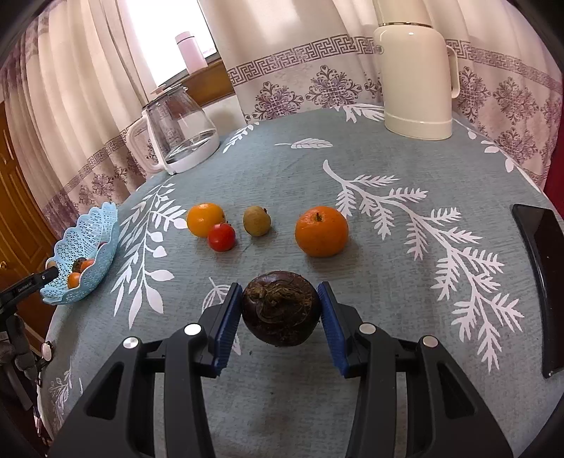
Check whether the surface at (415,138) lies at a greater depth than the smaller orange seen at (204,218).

Yes

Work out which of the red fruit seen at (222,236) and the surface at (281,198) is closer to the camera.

The red fruit seen at (222,236)

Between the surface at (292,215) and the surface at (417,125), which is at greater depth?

The surface at (417,125)

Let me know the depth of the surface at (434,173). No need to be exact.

19 centimeters

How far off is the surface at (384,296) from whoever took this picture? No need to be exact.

12 centimeters

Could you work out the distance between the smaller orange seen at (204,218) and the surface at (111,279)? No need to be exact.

18 centimeters

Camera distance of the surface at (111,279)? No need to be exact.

23 centimeters

